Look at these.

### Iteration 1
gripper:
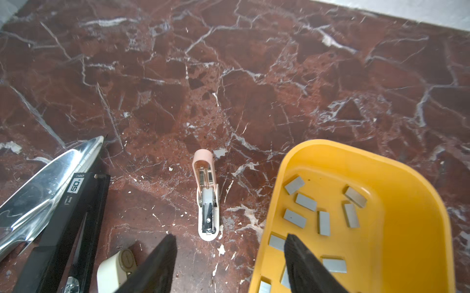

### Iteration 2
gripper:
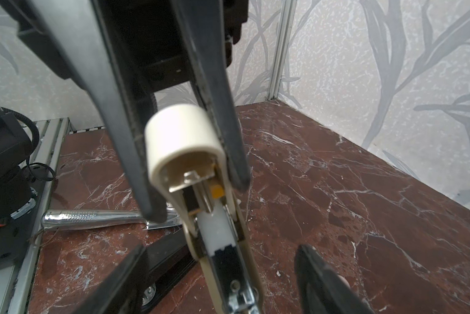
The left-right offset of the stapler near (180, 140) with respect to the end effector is 1cm left.
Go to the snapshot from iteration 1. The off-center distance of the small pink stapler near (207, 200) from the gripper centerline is 3cm left.
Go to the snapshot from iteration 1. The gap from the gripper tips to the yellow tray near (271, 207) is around 9cm.
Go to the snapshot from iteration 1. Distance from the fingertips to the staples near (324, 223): 18cm.
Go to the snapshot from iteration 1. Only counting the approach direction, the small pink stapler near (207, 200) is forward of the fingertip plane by 10cm.
